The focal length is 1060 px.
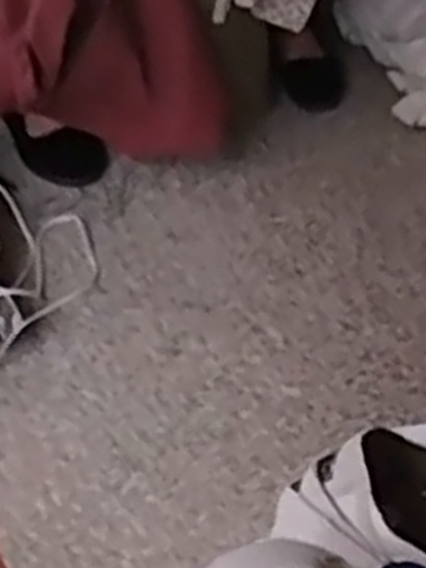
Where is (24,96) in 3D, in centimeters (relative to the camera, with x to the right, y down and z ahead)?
(-22.9, -22.7, 137.7)

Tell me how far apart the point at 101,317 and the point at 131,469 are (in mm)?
236

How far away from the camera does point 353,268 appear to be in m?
1.308

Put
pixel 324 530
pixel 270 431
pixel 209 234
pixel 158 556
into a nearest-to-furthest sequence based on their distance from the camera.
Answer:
pixel 324 530 → pixel 158 556 → pixel 270 431 → pixel 209 234

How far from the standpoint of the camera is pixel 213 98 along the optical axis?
1.438 metres

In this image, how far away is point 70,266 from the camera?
1.351 meters

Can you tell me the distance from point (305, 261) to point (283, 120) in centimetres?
33.4

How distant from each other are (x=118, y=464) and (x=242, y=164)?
0.532 m

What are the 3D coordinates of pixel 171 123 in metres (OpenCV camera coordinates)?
(-0.053, -0.210, 1.451)

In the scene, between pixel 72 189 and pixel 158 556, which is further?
pixel 72 189

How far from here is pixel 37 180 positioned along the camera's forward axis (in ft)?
4.816

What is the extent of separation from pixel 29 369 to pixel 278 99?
1.984ft

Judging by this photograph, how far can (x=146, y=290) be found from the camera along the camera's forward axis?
130.7 cm

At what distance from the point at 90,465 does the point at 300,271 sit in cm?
36.8

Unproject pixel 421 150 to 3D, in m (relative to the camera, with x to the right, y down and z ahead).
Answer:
(0.287, -0.183, 1.463)

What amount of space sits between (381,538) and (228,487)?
0.779ft

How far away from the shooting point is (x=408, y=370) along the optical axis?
3.856ft

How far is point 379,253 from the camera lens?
52.02 inches

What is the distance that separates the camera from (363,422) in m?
1.131

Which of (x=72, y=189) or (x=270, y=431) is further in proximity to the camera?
(x=72, y=189)

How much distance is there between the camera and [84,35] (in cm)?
134.6

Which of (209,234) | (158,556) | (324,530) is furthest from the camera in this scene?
(209,234)
